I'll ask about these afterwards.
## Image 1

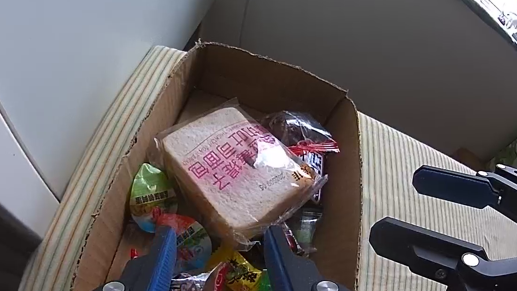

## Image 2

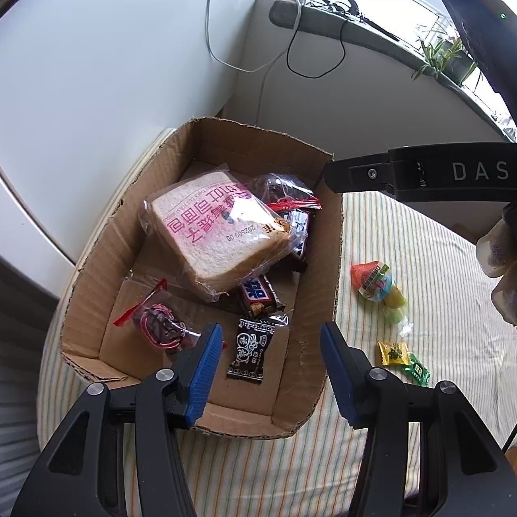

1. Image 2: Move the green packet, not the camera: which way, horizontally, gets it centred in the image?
left
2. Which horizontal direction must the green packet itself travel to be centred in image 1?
right
